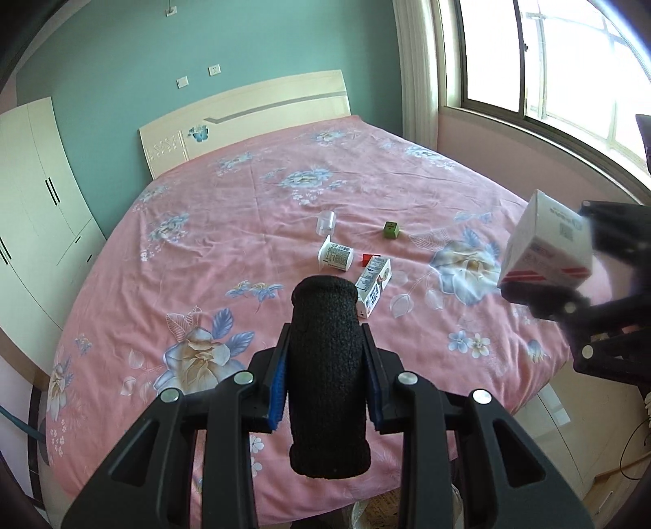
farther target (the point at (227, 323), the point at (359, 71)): point at (359, 71)
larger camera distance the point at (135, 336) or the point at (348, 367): point at (135, 336)
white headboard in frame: YES.
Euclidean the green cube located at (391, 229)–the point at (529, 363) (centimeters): 43.1
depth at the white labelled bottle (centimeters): 51.7
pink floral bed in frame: YES.
